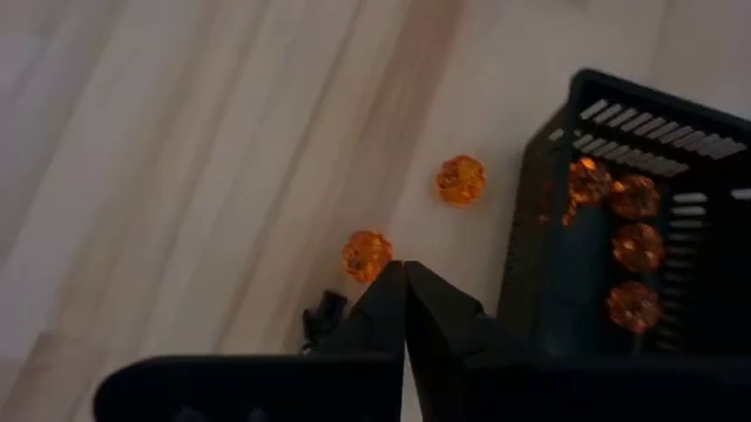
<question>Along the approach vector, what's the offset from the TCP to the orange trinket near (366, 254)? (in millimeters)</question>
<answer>51</answer>
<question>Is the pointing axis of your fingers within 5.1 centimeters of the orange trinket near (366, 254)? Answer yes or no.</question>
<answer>Yes</answer>
